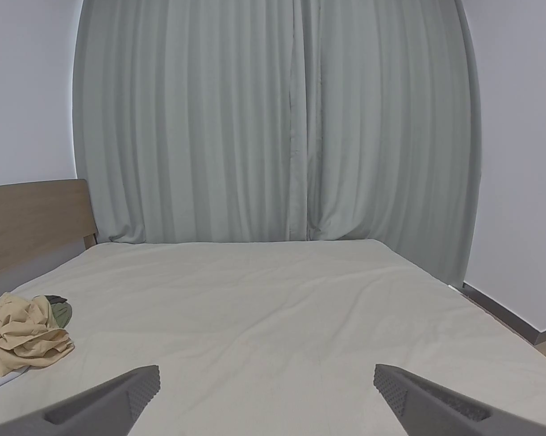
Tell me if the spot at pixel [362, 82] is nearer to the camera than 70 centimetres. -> no
